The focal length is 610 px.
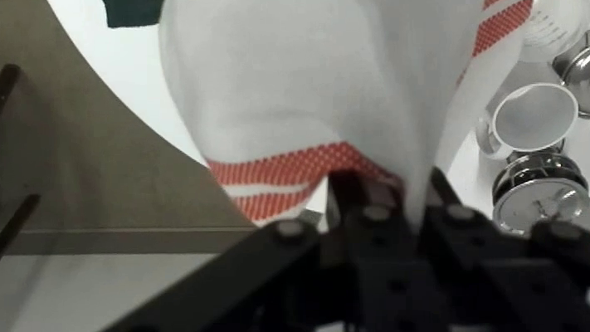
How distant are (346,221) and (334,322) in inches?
0.83

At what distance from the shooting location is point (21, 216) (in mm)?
1623

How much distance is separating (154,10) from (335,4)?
0.510 metres

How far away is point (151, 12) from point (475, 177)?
44.1 cm

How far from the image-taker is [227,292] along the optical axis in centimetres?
10.4

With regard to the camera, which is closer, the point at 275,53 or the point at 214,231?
the point at 275,53

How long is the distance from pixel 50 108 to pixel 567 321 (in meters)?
1.645

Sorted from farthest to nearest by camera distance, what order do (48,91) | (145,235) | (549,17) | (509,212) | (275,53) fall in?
(145,235), (48,91), (509,212), (549,17), (275,53)

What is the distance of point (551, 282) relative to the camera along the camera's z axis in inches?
4.07

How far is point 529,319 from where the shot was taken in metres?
0.095

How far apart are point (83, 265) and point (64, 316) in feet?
0.577

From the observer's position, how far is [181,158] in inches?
66.25

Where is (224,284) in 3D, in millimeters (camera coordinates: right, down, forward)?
(-12, 20, 106)

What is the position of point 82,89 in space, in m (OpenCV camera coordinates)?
(-0.551, -0.199, 1.542)

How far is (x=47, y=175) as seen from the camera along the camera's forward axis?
5.643ft

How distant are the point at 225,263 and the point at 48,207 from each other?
183.7 centimetres

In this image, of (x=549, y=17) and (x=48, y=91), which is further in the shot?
(x=48, y=91)

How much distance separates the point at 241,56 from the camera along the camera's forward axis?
15.1 centimetres

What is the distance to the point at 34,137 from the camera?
1636 mm

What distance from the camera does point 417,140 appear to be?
143 mm

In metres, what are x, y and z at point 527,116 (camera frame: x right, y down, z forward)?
(0.236, -0.051, 0.631)

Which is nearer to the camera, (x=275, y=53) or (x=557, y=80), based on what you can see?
(x=275, y=53)

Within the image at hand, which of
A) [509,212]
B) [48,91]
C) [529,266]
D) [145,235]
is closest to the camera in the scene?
[529,266]
